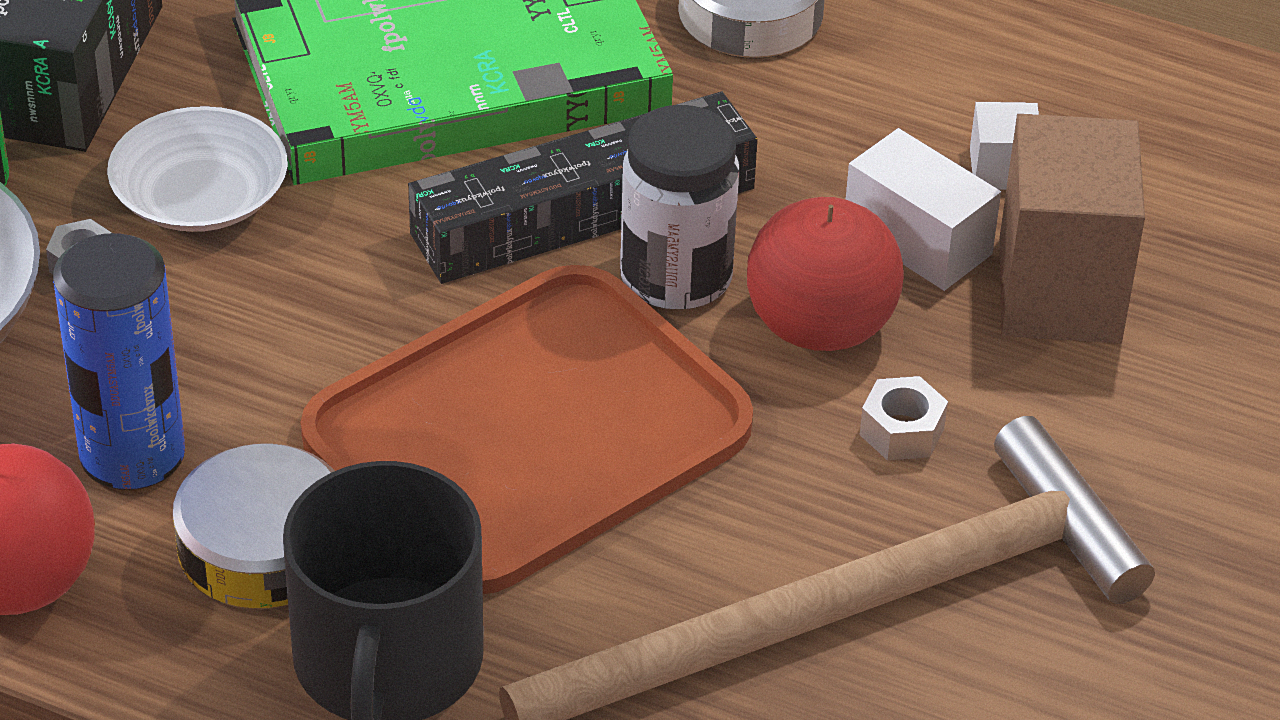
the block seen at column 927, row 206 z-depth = 1.7 m
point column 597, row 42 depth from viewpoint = 1.8 m
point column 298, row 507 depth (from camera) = 1.5 m
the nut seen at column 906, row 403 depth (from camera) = 1.7 m
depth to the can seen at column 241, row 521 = 1.6 m
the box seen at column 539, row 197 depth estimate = 1.7 m
